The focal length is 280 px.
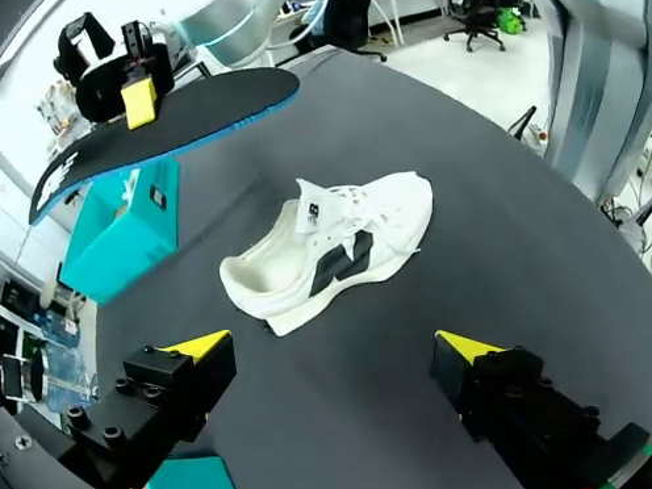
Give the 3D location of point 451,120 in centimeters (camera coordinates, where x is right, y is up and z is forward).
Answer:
(24.1, 23.8, 45.8)

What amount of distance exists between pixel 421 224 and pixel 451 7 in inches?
116.00

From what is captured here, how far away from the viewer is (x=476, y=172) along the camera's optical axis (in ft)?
1.250

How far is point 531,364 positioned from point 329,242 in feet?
0.771

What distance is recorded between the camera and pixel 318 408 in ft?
0.941

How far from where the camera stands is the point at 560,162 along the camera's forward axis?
0.534 meters

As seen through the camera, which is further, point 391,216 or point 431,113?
point 431,113

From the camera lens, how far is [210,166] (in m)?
0.636

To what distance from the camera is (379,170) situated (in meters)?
0.447

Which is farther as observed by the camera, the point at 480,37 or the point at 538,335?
the point at 480,37

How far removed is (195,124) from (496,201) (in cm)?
38.4

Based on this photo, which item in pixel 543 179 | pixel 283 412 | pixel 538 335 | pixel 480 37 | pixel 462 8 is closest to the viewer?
pixel 538 335

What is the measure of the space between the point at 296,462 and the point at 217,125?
0.349 m

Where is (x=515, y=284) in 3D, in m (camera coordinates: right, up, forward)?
(0.233, -0.052, 0.282)

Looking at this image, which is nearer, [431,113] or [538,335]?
[538,335]

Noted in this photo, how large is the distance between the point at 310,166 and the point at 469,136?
0.992 ft

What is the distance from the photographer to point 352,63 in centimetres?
71.7

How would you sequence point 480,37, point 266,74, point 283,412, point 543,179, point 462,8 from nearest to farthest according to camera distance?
point 266,74 < point 283,412 < point 543,179 < point 462,8 < point 480,37

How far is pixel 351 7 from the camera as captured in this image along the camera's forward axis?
5.418 ft

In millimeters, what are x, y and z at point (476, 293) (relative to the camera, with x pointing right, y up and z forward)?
(180, -61, 296)

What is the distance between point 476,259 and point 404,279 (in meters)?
0.098

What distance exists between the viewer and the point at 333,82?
67.9 cm

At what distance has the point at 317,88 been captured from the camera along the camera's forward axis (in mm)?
683
